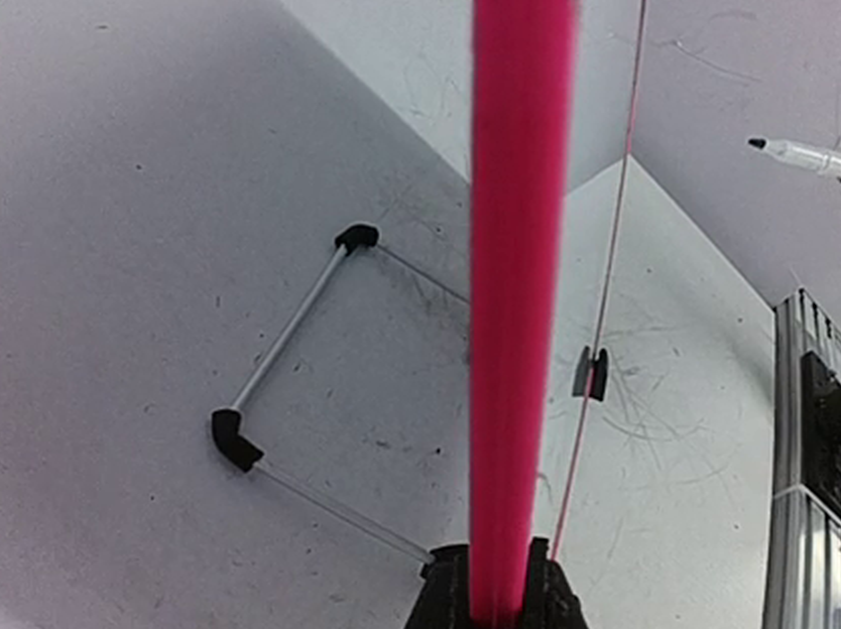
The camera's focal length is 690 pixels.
Sorting detections by x descending, would the white marker located at (833, 166) come after or before an object sitting exactly at the image centre?
before

To keep a napkin apart from the white marker located at (833, 166), which side of the photo, left or right, should it be placed on?
left

